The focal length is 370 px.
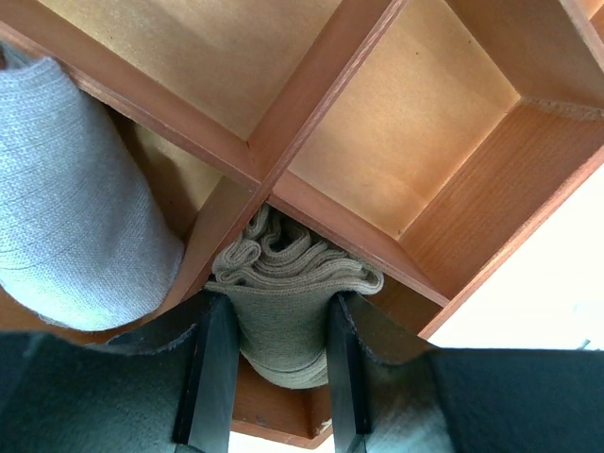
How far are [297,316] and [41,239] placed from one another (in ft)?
0.24

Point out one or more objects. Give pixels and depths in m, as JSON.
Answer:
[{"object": "tan roll", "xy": [288, 269], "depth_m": 0.115}]

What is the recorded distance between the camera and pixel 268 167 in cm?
10.2

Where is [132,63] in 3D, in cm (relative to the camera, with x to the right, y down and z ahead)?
(-5.4, -5.4, 11.9)

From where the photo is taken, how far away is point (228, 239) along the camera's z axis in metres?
0.11

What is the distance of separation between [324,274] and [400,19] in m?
0.09

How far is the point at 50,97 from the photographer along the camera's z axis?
0.08 meters

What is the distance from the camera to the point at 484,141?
15.6 cm

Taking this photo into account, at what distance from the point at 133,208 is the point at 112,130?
2.5 centimetres

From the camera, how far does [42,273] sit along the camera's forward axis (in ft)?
0.33

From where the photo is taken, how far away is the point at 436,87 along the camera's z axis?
0.14 metres

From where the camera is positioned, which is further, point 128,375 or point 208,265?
point 208,265

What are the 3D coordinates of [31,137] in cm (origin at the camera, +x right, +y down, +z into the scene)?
(-6.0, -2.1, 8.2)

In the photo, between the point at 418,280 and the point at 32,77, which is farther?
the point at 418,280

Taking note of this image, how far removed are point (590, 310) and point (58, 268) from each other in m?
0.28

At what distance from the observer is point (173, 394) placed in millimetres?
62

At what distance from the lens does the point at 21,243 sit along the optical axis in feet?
0.30

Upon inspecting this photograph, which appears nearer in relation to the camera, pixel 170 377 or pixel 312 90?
pixel 170 377
